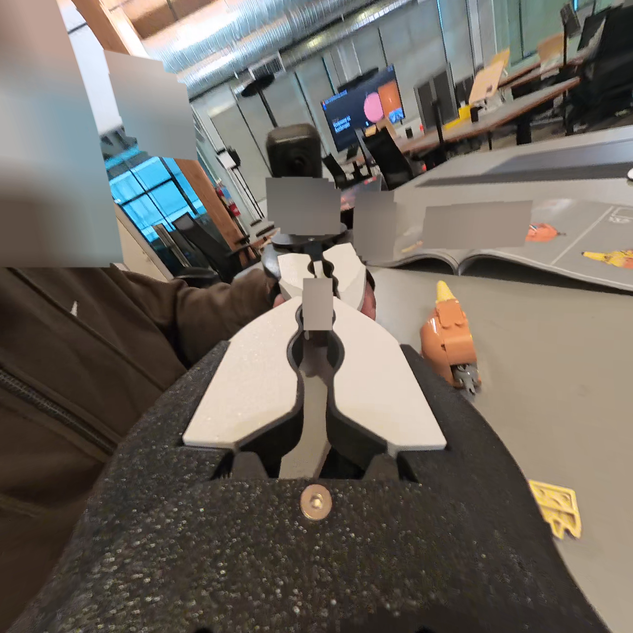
From the camera, how far is the spot at (617, 394) in centimetres? No need to be exact. Answer: 15 centimetres
The spot at (578, 344) is it farther from camera than the spot at (603, 270)? (yes/no) Answer: no
Which is nearer to the camera, would you say: the spot at (121, 172) or the spot at (450, 591)? Answer: the spot at (450, 591)
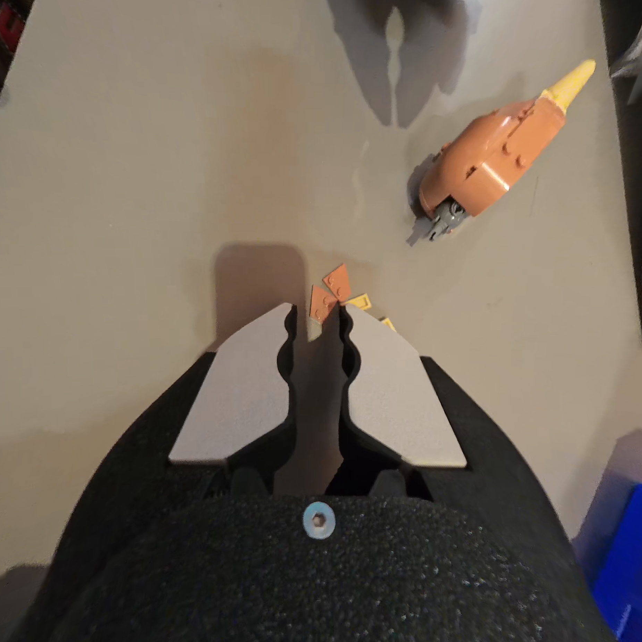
From the camera, how far is the spot at (561, 49) in centimetres? No need to be exact. Answer: 18 centimetres
The spot at (31, 93) is it farther from camera than the spot at (532, 543)? (yes/no) Answer: yes
Which is nearer to the camera, would you say: the spot at (62, 62) or the spot at (351, 27)? Answer: the spot at (62, 62)
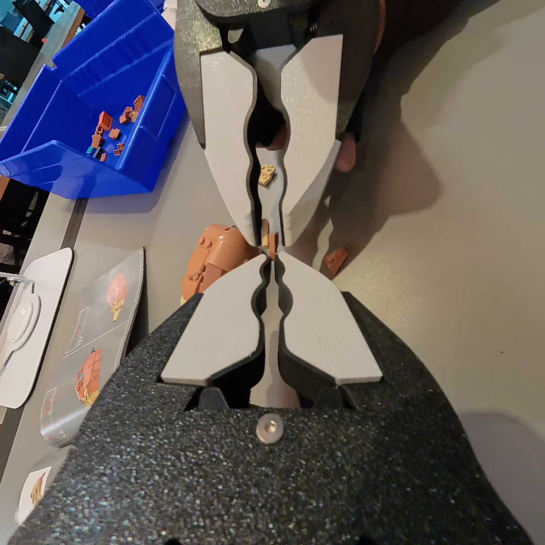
From the camera, how far is the spot at (394, 232) in centimetres? No need to be exact. Answer: 15 centimetres
The spot at (424, 146) is it farther from camera than the spot at (97, 314)? (yes/no) Answer: no
Which is nearer to the camera, would you say: the spot at (522, 487) or the spot at (94, 373)? Answer: the spot at (522, 487)
